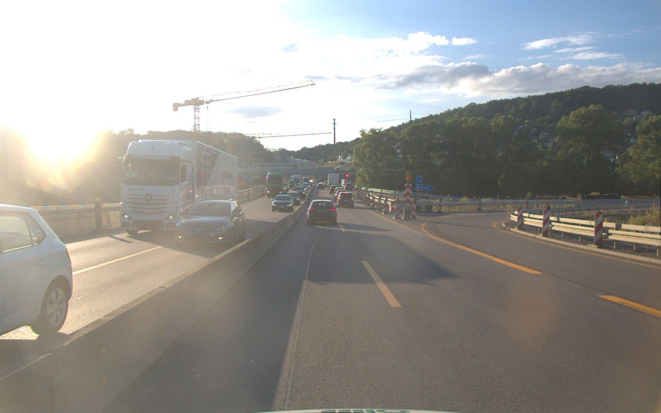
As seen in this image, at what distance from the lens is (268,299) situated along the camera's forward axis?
8.79 metres

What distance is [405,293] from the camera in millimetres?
9524

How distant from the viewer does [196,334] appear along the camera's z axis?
21.4 feet

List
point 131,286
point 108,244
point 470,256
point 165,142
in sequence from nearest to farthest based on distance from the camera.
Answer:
1. point 131,286
2. point 470,256
3. point 108,244
4. point 165,142

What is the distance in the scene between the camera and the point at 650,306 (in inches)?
339

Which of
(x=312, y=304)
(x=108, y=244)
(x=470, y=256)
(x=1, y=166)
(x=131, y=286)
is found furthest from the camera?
(x=1, y=166)

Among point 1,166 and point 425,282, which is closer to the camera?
point 425,282

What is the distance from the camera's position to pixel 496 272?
12442mm

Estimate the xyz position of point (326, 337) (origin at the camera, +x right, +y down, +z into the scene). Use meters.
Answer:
(-0.11, 1.47, 6.37)

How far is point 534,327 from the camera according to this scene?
7011 millimetres

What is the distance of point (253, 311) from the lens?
785 centimetres

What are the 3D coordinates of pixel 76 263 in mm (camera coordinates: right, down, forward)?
(-3126, 690, 6711)

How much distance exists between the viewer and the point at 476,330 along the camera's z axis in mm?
6801

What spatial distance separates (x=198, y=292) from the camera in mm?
7165

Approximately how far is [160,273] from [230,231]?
6316mm

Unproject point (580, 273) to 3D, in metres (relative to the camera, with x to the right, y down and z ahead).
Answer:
(5.57, 1.52, 12.63)

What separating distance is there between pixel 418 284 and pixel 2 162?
33798 millimetres

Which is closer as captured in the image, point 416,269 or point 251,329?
point 251,329

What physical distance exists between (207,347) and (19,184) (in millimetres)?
33176

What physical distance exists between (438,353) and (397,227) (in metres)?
25.7

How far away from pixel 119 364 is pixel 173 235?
19.8 m

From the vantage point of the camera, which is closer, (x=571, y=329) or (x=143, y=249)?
(x=571, y=329)

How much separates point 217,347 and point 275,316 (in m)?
1.60
